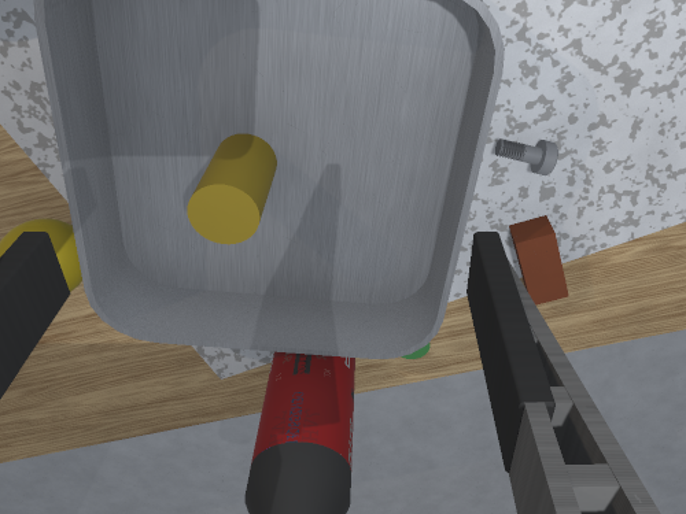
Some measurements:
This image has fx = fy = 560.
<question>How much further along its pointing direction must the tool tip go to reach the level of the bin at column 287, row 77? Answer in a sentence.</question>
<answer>Along the gripper's pointing direction, the bin lies ahead of the fingertips by 23 centimetres.</answer>
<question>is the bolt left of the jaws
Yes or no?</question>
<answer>no</answer>
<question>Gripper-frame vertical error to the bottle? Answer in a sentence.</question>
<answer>In the wrist view, the vertical jog that puts the tool tip in line with the bottle is 24 centimetres down.</answer>
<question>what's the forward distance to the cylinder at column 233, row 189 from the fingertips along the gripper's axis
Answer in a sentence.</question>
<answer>The gripper's remaining advance to be level with the cylinder at column 233, row 189 is 17 centimetres.</answer>
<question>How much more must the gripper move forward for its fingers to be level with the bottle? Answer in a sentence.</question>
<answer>Measured along the approach axis, the fingertips are short of the bottle by 12 centimetres.</answer>
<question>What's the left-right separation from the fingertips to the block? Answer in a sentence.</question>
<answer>The left/right displacement of the block relative to the tool tip is 14 centimetres to the right.</answer>
